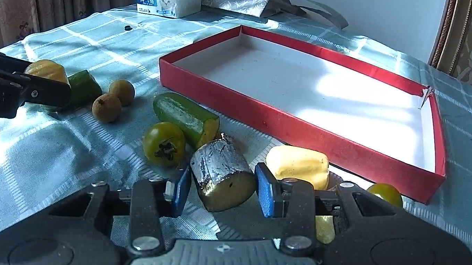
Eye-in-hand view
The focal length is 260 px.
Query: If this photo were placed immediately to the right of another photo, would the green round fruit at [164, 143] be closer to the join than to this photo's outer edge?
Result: Yes.
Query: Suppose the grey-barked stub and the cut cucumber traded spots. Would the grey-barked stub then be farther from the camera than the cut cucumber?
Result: Yes.
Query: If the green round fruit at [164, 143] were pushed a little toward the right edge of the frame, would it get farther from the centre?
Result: No.
